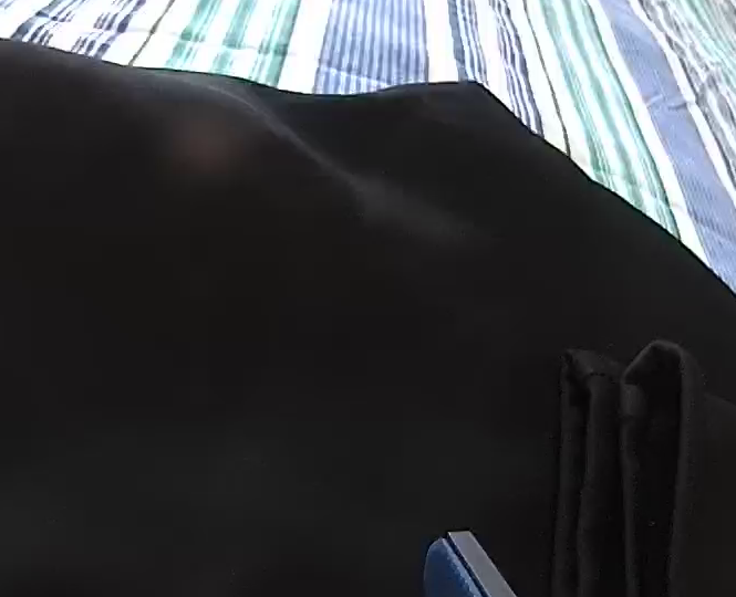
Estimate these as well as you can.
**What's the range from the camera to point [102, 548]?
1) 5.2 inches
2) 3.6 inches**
1

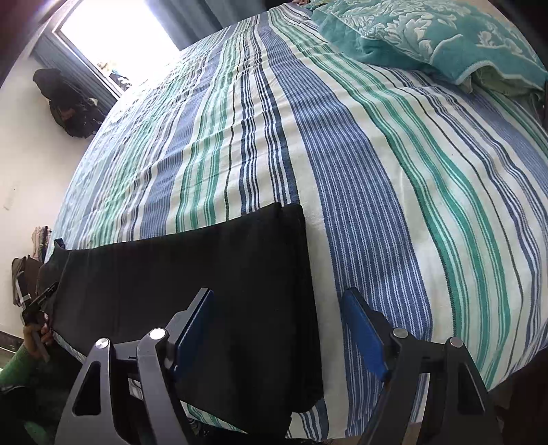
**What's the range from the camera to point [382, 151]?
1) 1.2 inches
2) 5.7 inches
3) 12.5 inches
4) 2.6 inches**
2

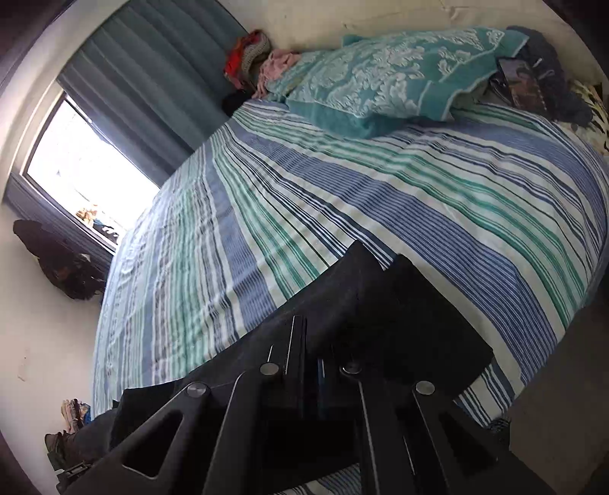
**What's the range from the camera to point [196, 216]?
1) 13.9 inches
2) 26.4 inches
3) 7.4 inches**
2

